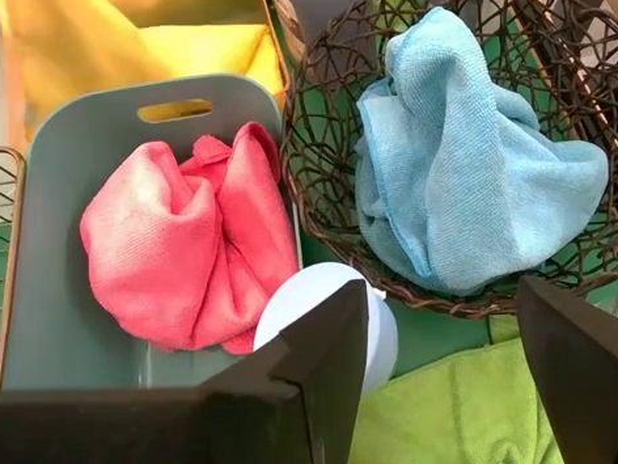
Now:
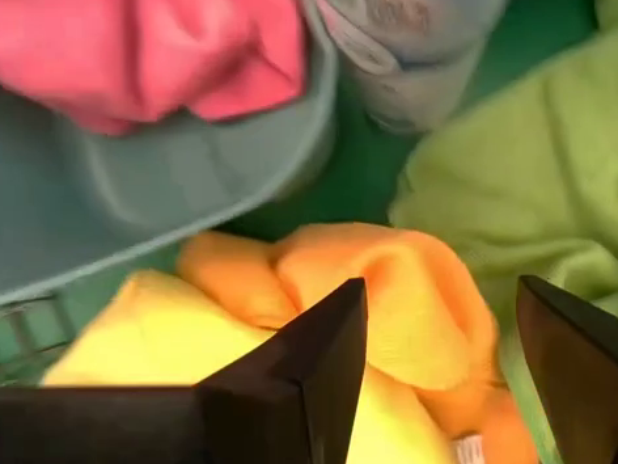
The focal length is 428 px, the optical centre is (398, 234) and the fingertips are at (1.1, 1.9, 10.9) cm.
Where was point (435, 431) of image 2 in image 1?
out of view
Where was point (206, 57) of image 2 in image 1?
[240, 325]
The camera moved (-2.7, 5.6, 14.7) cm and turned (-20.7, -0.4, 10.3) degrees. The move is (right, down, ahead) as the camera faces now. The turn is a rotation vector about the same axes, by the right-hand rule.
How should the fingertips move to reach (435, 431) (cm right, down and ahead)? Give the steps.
Match in image 1: out of view, so can't triangulate
Estimated depth ≈ 19.9 cm
Right of the camera = (x - centre x) · depth / focal length = (435 - 398) · 19.9 / 428 = 1.7 cm
Down from the camera = (y - centre y) · depth / focal length = (431 - 234) · 19.9 / 428 = 9.2 cm
From the fingertips = (right, down, depth) - fingertips = (1.7, 9.2, 19.9) - (1.1, 1.9, 10.9) = (0.6, 7.3, 9.0) cm
Between the fingers? no
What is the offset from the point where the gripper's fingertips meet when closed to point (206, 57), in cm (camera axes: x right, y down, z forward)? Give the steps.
Match in image 1: (240, 325)
Lens distortion: small
With the camera's turn undone = (240, 325) rotated by (20.7, 0.4, -10.3) degrees = (251, 195)
Disparity in y = 195 - 57 = 138 px
Pixels from centre = 195 - 234 = -39 px
Depth = (focal length · move down - pixels from centre · move ahead) / disparity = (428 · 5.6 - (-39) · 14.7) / 138 = (2396.8 - (-573.3)) / 138 = 2970.1 / 138 = 21.5 cm
Right of the camera ≈ -9.8 cm
Down from the camera ≈ -9.0 cm
From the fingertips = (right, down, depth) - fingertips = (-9.8, -9.0, 21.5) - (1.1, 1.9, 10.9) = (-10.9, -10.9, 10.6) cm
Between the fingers? no
